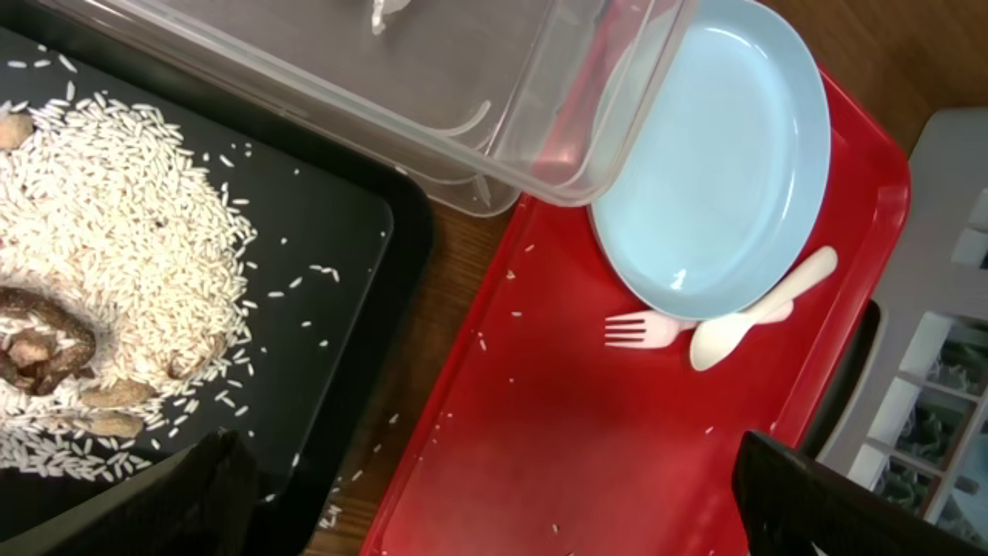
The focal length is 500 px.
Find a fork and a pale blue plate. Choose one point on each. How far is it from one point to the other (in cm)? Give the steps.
Fork: at (636, 328), depth ≈ 31.1 cm
Pale blue plate: at (726, 170), depth ≈ 31.9 cm
Offset across the image ≈ 11.7 cm
Depth offset = 31.9 − 31.1 = 0.8 cm
Total distance = √(offset across the image² + depth offset²) = √(11.7² + 0.8²) = 11.7 cm
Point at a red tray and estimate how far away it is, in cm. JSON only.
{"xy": [619, 448], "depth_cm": 33.2}
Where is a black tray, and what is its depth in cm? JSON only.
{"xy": [341, 264], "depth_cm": 24.4}
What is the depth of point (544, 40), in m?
0.259
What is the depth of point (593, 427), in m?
0.320
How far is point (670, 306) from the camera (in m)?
0.308
